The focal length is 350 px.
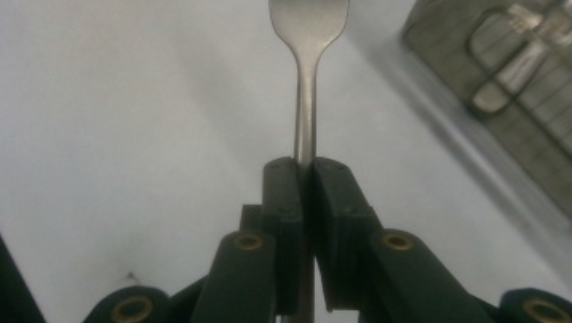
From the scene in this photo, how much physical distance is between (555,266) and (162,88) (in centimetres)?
22.4

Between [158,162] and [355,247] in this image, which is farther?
[158,162]

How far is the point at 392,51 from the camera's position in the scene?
7.96 inches

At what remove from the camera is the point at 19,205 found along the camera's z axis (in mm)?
179

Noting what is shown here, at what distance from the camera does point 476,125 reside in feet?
0.627

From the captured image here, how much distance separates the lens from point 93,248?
17.5 centimetres

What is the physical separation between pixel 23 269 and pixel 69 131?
75 millimetres

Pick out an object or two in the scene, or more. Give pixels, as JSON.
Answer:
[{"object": "fork", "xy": [305, 66]}]

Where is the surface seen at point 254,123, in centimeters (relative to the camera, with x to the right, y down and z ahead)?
(-1.7, -2.1, 19.1)

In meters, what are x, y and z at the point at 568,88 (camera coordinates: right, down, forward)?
(0.108, -0.028, 0.136)

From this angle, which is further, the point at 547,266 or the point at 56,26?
the point at 56,26

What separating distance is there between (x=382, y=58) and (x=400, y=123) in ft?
0.132

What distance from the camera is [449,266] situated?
0.175 m

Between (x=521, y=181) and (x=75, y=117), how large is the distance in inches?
9.60

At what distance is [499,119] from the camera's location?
0.175 m

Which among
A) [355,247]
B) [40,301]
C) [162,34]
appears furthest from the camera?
[162,34]

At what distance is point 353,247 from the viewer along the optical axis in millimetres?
69

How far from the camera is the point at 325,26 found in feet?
0.287
